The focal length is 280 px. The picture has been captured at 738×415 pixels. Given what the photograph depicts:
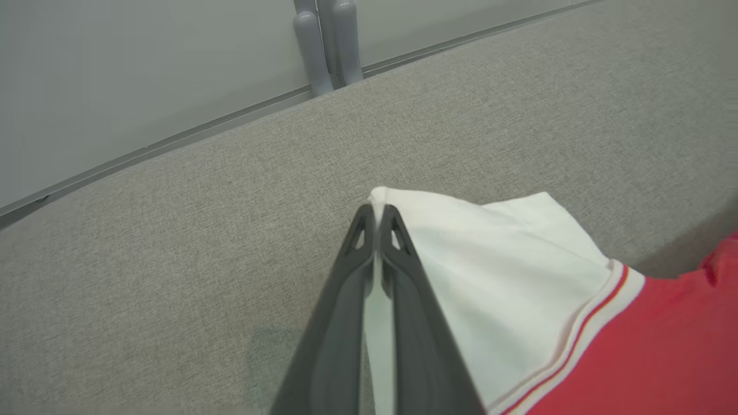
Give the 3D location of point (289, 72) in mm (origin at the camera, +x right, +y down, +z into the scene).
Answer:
(-146, -234, 522)

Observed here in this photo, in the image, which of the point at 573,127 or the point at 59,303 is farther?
the point at 573,127

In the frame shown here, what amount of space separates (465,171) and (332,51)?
16.52 inches

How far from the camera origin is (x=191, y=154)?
9.03 inches

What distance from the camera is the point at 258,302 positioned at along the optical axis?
0.594 feet

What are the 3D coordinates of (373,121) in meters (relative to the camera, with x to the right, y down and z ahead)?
(0.005, -0.063, 0.235)

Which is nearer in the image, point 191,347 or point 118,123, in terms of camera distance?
point 191,347

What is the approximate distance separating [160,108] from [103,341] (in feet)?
1.418

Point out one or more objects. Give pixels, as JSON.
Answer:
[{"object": "edge rail", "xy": [230, 117]}, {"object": "garment", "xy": [507, 277]}]

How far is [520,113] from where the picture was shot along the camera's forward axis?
9.36 inches

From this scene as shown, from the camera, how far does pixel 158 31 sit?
0.370 m

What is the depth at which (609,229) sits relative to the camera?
20.1 centimetres

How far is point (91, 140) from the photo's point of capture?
1.536 ft

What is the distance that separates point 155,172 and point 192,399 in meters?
0.168

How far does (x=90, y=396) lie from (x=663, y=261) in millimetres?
398

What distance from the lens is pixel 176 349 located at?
172 mm

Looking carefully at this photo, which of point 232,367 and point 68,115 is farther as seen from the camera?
point 68,115

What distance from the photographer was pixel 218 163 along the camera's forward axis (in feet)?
0.729
